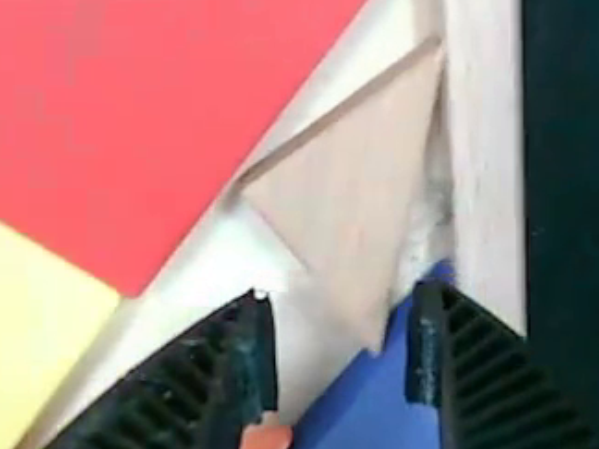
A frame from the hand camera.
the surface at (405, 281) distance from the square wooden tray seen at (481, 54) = 3.9 cm
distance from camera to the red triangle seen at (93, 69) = 11.4 cm
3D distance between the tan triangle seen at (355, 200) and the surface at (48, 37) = 4.9 cm
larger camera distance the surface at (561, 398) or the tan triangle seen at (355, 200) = The tan triangle seen at (355, 200)
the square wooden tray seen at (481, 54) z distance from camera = 11.9 cm
